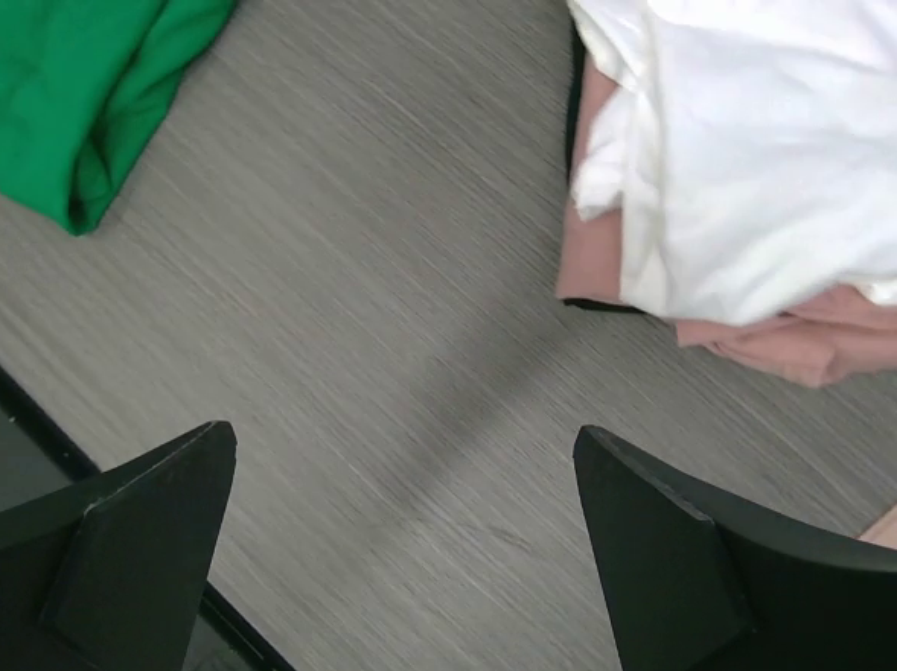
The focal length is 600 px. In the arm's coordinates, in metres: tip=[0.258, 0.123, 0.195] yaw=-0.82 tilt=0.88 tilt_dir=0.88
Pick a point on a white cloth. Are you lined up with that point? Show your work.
White cloth: at (742, 148)
Spot straight below the gripper: (458, 394)
Offset right in the picture ≈ 0.113 m
Offset up in the picture ≈ 0.099 m
Picture right, in the arm's axes = (cos(yaw), sin(yaw)) = (cos(-0.82), sin(-0.82)) = (0.682, -0.731)
Picture up, in the arm's axes = (-sin(yaw), cos(yaw)) = (0.731, 0.682)
Move = offset right × picture right + offset up × picture up = 0.113 × (0.682, -0.731) + 0.099 × (0.731, 0.682) = (0.149, -0.015) m
New position = tip + move = (0.258, 0.123) + (0.149, -0.015) = (0.407, 0.108) m
Distance to move = √(0.149² + (-0.015)²) = 0.150 m
Lined up (within 0.02 m)? 0.150 ≥ 0.02, so no
